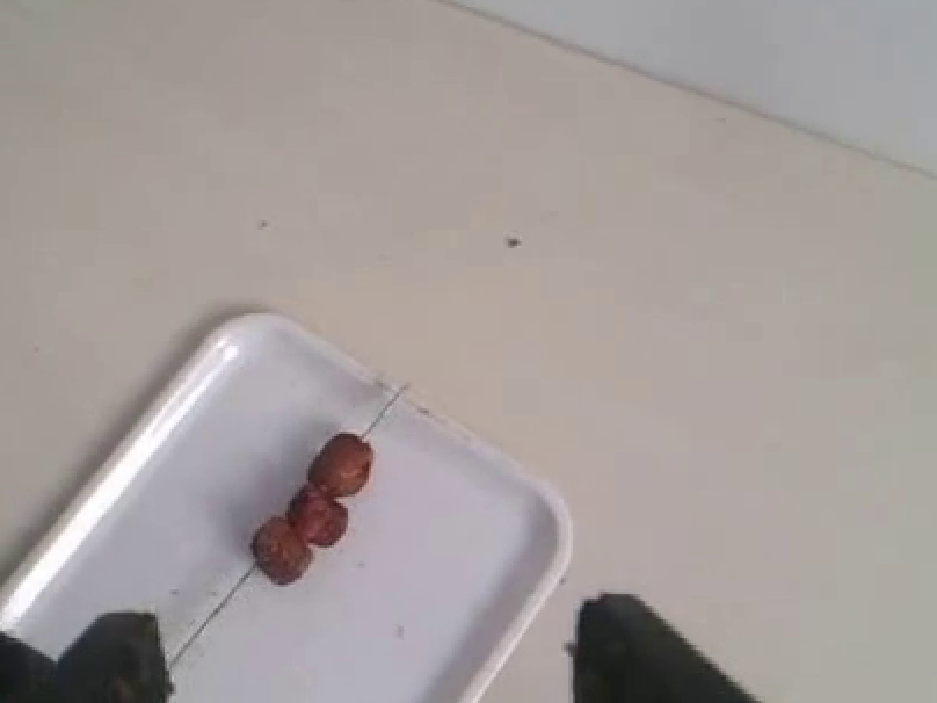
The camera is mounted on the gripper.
Where in the image can you see the tray?
(402, 671)

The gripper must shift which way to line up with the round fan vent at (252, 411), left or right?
I don't see the round fan vent anywhere in the frame.

